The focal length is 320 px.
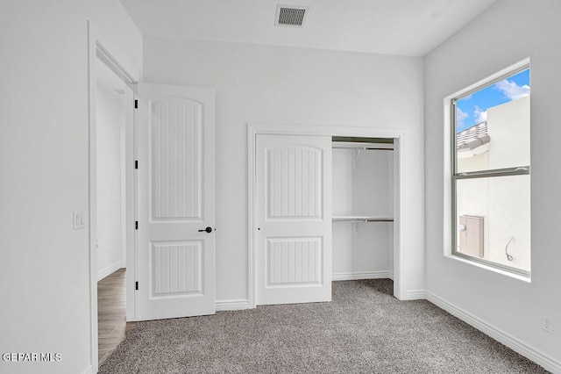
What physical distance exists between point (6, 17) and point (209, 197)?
6.80 feet

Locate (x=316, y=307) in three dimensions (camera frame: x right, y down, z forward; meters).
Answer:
(0.39, 1.30, 3.43)

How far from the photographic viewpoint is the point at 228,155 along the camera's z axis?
3.40m

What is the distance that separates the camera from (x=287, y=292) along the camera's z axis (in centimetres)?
355

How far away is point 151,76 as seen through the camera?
3291 millimetres

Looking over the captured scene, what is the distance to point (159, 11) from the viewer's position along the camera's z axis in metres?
2.84

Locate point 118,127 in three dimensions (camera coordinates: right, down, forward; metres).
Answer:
(-2.68, -0.98, 5.27)

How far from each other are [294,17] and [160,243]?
2.52 m

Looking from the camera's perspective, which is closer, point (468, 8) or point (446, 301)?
point (468, 8)

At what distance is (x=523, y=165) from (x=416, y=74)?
1.74 metres

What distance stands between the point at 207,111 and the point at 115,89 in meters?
2.49

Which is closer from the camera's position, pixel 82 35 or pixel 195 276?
pixel 82 35

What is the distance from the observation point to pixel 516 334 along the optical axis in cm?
252

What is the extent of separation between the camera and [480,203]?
299cm

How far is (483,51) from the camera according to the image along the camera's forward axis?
114 inches

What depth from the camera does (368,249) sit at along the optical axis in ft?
14.9

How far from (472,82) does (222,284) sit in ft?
10.5

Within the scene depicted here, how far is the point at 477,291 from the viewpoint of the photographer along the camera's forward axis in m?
2.96

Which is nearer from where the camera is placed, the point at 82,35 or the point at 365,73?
the point at 82,35

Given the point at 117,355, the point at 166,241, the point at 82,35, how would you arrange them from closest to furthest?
the point at 82,35 < the point at 117,355 < the point at 166,241

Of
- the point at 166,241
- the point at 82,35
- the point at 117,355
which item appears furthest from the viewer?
the point at 166,241

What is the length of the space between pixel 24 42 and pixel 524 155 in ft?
11.0

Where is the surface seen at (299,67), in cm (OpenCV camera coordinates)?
(21, -134, 356)
